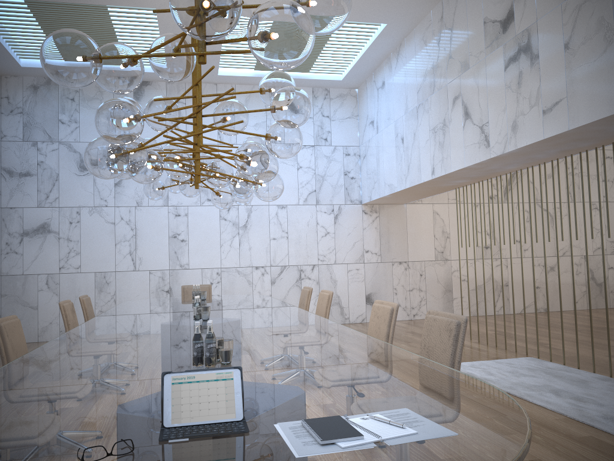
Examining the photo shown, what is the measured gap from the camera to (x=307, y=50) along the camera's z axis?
2170 mm

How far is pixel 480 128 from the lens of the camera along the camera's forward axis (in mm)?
6668

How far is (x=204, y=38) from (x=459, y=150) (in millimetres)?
5682

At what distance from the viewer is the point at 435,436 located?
1454mm

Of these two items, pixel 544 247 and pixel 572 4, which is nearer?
pixel 572 4

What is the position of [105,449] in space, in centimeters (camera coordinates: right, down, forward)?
(-52, 56, 137)

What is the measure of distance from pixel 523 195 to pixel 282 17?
5.77 meters

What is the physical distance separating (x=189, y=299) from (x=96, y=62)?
5468 millimetres

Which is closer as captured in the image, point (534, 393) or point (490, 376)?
point (534, 393)

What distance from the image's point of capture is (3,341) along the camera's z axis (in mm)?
3628

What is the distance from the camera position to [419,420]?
160 centimetres

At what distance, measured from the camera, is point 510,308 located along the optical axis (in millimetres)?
11919

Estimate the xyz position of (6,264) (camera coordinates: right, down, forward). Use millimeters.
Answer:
(-5541, 624, 9798)

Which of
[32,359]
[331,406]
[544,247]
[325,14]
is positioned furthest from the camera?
[544,247]

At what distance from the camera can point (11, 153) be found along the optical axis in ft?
32.6

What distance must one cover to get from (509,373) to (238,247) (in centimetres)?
618

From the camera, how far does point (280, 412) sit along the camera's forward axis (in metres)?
1.75

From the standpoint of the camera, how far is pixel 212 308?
5907mm

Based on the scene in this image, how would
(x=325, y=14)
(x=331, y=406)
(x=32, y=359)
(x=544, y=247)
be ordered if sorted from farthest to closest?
(x=544, y=247) > (x=32, y=359) > (x=325, y=14) > (x=331, y=406)

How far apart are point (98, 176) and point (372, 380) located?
2.33 m

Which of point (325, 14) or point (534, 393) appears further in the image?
point (534, 393)

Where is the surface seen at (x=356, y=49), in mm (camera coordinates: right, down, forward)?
(889, -3249, 9557)

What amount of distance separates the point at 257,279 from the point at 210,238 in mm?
1263
